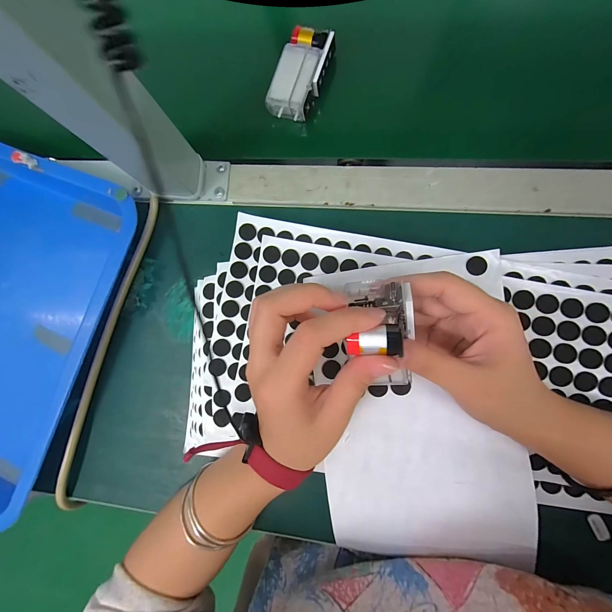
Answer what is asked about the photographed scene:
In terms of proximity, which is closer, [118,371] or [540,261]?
[540,261]

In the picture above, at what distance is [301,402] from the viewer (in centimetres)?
14.9

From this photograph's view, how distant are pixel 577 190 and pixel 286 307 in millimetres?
275

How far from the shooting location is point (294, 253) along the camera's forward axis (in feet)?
0.804

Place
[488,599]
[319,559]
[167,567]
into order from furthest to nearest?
[319,559]
[167,567]
[488,599]

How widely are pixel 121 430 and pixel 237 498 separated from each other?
144 millimetres

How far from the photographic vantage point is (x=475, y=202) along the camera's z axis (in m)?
0.255

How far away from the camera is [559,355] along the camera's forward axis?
0.213 m

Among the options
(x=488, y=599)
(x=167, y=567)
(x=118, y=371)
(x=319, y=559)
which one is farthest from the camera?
(x=118, y=371)

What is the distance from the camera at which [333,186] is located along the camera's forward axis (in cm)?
26.9

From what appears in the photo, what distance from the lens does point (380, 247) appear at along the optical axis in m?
0.236

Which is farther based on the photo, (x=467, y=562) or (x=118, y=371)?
(x=118, y=371)

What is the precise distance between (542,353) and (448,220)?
0.129m

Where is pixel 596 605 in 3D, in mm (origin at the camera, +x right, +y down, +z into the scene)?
(176, 181, 175)

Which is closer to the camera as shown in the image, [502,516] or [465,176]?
[502,516]

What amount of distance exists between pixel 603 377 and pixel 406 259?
0.162m

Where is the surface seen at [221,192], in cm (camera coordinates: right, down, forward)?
(-8.2, -11.0, 27.9)

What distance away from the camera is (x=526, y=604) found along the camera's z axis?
0.593 ft

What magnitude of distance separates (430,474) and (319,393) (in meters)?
0.130

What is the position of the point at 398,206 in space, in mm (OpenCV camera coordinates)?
(83, -90, 261)

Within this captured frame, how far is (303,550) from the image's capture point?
255 mm

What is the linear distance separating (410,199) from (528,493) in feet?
0.818

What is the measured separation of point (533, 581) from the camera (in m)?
0.192
